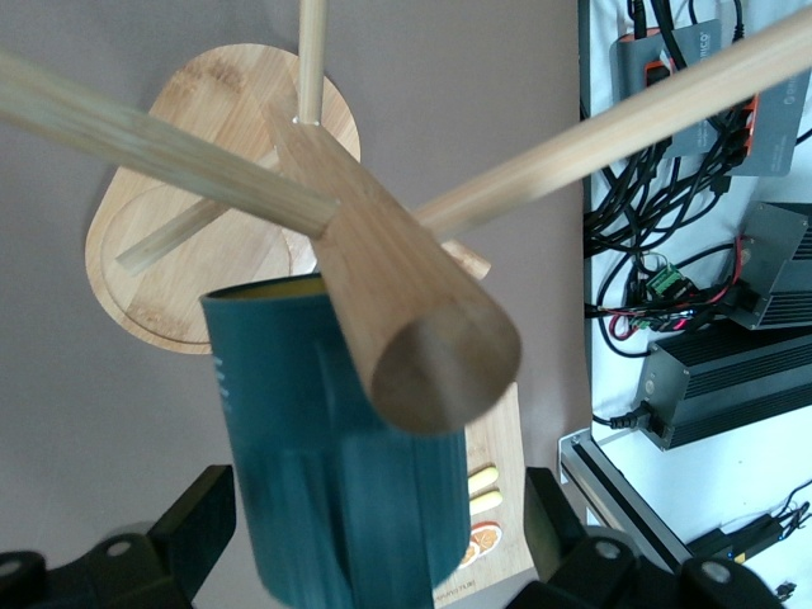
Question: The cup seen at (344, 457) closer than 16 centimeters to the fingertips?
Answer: Yes

